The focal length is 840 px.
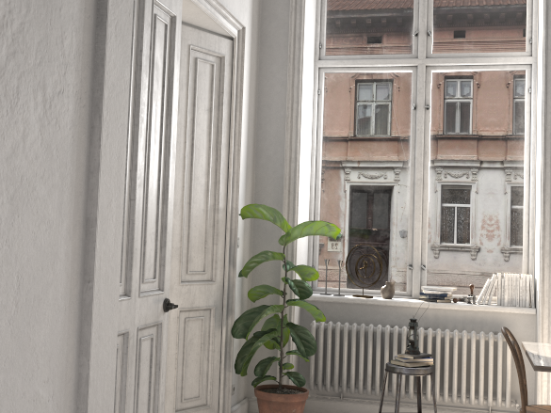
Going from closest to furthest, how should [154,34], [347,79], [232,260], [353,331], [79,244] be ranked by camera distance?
[79,244]
[154,34]
[232,260]
[353,331]
[347,79]

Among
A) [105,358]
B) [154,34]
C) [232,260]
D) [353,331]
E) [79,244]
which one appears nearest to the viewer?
[79,244]

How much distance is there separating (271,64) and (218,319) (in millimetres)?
2108

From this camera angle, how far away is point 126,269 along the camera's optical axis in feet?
14.0

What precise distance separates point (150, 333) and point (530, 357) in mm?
2141

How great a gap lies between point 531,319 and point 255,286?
6.88 feet

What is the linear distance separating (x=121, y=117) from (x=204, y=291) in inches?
78.6

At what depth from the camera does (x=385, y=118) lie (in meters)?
6.94

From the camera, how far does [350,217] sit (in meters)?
6.97

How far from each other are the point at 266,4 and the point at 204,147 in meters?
1.58

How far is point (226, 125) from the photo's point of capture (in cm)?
592

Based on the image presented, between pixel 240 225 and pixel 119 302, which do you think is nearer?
pixel 119 302

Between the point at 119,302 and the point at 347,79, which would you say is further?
the point at 347,79

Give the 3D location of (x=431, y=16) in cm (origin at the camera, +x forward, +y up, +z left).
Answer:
(687, 156, -128)

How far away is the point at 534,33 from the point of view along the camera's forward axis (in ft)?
21.8

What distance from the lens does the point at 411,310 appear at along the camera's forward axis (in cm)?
660

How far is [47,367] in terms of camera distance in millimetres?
3405

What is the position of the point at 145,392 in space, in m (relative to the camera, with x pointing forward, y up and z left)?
(4.60, -1.02, 0.72)

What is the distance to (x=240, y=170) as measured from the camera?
623 centimetres

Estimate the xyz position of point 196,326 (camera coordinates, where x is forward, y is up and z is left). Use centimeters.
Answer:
(572, -82, 54)

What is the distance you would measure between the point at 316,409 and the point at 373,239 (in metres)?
1.44

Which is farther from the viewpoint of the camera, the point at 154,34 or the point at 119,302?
the point at 154,34

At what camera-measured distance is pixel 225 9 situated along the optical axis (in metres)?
5.59
